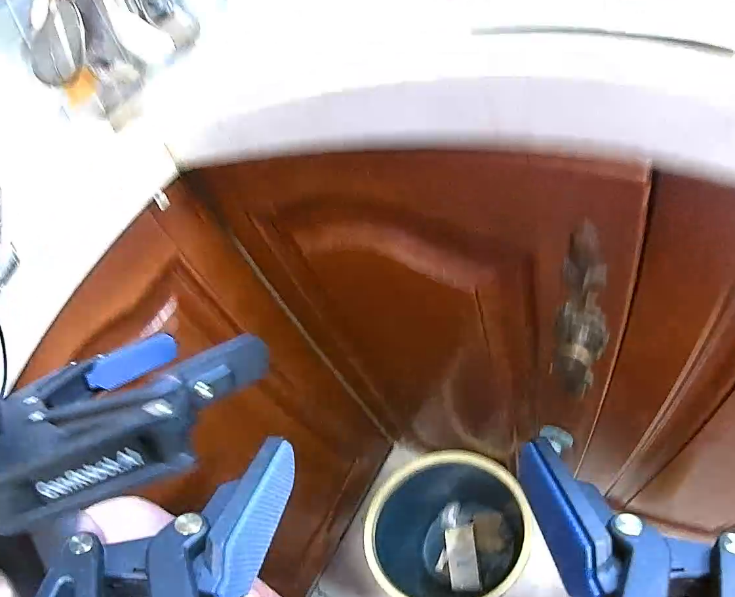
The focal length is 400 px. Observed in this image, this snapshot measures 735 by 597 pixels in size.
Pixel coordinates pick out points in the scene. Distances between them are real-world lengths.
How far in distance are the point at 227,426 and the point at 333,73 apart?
0.40m

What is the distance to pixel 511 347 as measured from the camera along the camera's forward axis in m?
0.28

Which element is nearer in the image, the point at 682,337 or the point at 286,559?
the point at 682,337

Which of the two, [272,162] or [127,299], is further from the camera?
[127,299]

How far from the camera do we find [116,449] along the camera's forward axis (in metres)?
0.10

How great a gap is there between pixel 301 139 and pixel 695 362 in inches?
10.60

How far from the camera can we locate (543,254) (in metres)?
0.19

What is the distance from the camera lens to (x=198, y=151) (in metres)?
0.27

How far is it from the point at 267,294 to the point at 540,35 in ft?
1.26

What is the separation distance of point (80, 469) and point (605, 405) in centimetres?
32.8

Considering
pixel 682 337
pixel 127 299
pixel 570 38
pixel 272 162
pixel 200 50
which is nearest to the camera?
pixel 570 38

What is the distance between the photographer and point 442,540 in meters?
0.64

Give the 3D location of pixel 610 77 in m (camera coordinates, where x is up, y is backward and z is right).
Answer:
(0.081, -0.107, 0.082)

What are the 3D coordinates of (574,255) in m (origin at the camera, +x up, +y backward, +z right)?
(0.023, -0.174, 0.099)

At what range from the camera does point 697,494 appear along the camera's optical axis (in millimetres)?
304

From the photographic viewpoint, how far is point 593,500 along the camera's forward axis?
7.3cm

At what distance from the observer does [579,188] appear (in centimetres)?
14.5

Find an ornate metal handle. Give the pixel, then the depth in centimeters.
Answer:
[583,319], 20.2 centimeters
